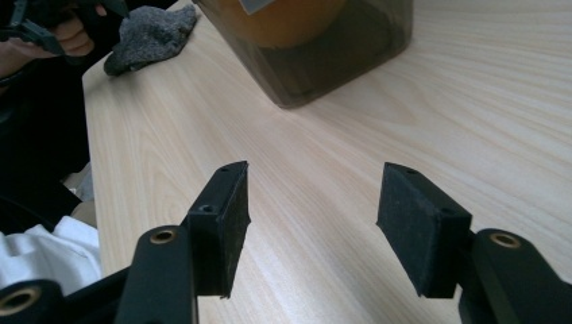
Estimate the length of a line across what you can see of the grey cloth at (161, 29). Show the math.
Physical size ~ 13.6 cm
Edge pixels: (113, 47), (195, 17)
Size in pixels = sqrt((195 - 113)**2 + (47 - 17)**2) = 87 px
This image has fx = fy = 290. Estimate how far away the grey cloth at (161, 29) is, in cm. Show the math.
Depth = focal length * physical size / size in pixels = 290 * 13.6 / 87 = 45.3 cm
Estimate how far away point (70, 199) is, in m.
0.554
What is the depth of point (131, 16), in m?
0.480
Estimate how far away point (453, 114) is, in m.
0.178
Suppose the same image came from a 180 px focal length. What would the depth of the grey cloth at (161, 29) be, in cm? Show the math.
Depth = focal length * physical size / size in pixels = 180 * 13.6 / 87 = 28.1 cm
